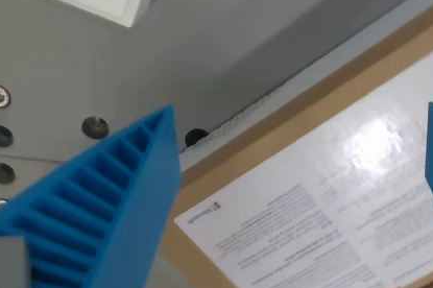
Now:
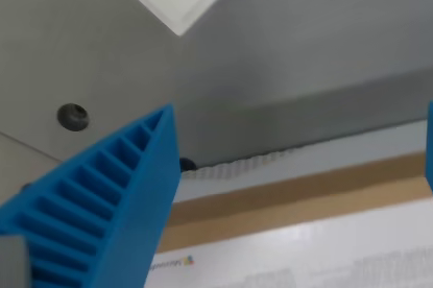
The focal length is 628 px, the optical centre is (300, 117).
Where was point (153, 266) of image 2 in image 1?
[190, 220]
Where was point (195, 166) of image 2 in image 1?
[206, 132]
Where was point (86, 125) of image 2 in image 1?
[108, 131]
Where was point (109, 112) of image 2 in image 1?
[119, 113]
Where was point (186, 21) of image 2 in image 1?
[128, 12]
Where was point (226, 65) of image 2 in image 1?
[192, 38]
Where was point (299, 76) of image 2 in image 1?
[255, 24]
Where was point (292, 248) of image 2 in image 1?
[294, 166]
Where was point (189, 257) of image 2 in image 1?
[215, 203]
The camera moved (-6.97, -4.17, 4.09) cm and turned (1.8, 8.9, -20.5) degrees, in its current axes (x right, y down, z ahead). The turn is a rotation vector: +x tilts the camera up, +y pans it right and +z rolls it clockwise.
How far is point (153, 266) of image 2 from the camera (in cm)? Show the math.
In image 1: (190, 220)
Lens distortion: small
Corrected for the turn = (190, 220) rotated by (-1.8, -8.9, 20.5) degrees = (52, 180)
Parallax in x = 52 - 153 = -101 px
Pixels from centre = 52 - 300 = -248 px
Depth = (focal length * move right - pixels from centre * move ahead) / parallax = (628 * (-6.97) - (-248) * 4.09) / (-101) = (-4377.16 - (-1014.32)) / (-101) = -3362.84 / (-101) = 33.3 cm
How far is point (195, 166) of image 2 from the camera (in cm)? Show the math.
In image 1: (206, 132)
Lens distortion: small
Corrected for the turn = (206, 132) rotated by (-1.8, -8.9, 20.5) degrees = (102, 99)
Parallax in x = 102 - 195 = -93 px
Pixels from centre = 102 - 300 = -198 px
Depth = (focal length * move right - pixels from centre * move ahead) / parallax = (628 * (-6.97) - (-198) * 4.09) / (-93) = (-4377.16 - (-809.82)) / (-93) = -3567.34 / (-93) = 38.4 cm
